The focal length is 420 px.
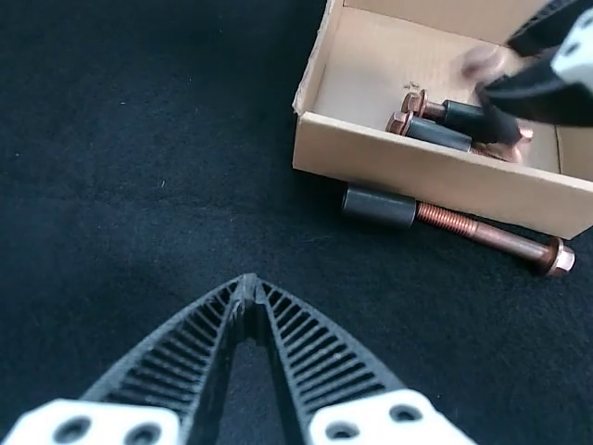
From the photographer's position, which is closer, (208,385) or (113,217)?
(208,385)

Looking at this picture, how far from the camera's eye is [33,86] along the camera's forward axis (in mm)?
290

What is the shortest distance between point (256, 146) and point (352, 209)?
0.265ft

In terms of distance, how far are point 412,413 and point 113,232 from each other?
0.699 ft

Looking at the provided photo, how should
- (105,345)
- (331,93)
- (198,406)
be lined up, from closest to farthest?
(198,406), (105,345), (331,93)

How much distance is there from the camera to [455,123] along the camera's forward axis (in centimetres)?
27.3

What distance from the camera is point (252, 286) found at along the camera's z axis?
4.88 inches

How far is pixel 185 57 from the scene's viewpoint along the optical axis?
317 millimetres

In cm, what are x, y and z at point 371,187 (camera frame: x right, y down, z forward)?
(4.5, -2.1, 25.7)

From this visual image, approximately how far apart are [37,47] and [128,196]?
149 millimetres

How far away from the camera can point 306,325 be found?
0.104m

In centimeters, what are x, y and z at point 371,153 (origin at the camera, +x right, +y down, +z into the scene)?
(4.1, -3.9, 23.7)

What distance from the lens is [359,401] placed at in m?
0.079

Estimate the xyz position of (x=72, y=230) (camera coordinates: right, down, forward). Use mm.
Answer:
(-130, 5, 243)

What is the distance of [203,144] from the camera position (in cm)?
28.0

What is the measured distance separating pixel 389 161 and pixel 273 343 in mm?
162

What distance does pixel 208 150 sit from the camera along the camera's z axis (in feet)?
0.911

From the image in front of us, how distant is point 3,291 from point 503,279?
0.908 feet

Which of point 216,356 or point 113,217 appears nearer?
point 216,356

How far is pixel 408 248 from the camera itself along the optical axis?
0.253 meters

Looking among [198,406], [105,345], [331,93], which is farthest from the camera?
[331,93]

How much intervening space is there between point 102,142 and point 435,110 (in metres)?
0.220
